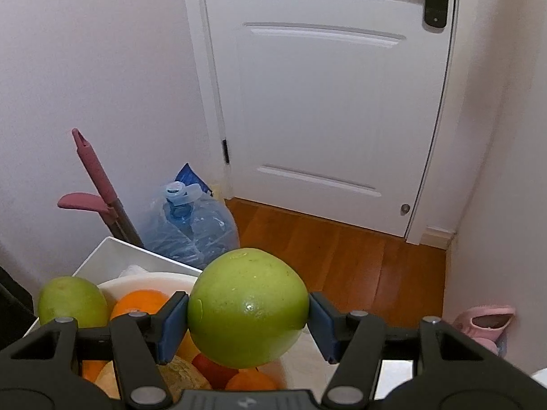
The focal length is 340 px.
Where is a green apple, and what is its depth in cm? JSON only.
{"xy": [249, 302], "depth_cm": 11.6}
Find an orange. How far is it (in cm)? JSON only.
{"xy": [249, 379], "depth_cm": 18.4}
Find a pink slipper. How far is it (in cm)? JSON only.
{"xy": [477, 323], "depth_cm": 50.8}
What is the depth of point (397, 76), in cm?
84.4
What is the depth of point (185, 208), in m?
0.86
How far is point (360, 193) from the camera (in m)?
1.21
